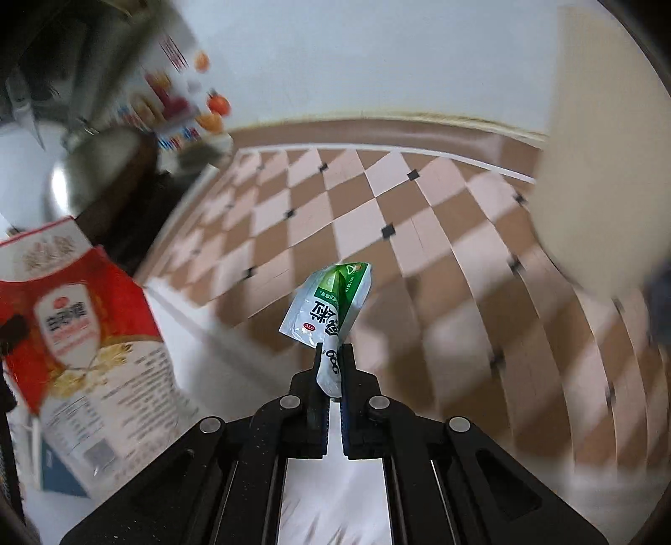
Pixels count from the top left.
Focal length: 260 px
green packet in frame - Yes
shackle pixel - No shackle visible
